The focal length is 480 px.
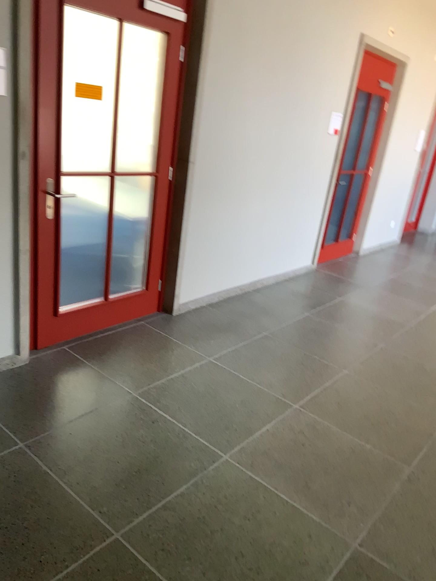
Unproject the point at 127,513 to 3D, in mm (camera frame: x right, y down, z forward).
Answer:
(-364, 925, 1947)

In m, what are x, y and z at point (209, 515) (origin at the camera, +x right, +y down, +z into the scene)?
(-0.03, 0.96, 2.01)

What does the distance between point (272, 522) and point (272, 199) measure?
3101 mm

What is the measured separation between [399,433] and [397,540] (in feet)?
2.67

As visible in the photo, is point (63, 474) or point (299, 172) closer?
point (63, 474)

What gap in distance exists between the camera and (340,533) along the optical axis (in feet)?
6.59

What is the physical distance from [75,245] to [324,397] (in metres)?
1.83

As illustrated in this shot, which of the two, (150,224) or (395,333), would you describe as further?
(395,333)

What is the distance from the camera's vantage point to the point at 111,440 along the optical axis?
2344 millimetres

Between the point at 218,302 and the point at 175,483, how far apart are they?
2.24 m

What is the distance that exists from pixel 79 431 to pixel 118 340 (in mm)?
1016

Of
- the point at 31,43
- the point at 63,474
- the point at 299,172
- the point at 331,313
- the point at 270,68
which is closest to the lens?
the point at 63,474

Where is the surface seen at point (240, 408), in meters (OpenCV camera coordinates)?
(0.14, 0.71, 2.77)

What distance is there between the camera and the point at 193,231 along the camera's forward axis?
150 inches

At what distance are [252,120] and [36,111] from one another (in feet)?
6.27

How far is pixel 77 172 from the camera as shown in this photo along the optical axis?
2836mm

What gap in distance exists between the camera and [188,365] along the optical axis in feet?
10.3

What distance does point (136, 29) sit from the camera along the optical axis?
2.91 m

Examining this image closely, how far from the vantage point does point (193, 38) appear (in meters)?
3.21

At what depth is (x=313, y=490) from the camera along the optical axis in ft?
7.30

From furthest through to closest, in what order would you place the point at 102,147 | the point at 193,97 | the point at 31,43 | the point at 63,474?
the point at 193,97, the point at 102,147, the point at 31,43, the point at 63,474

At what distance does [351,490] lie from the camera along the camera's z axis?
225 cm

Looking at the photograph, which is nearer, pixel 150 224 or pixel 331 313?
pixel 150 224
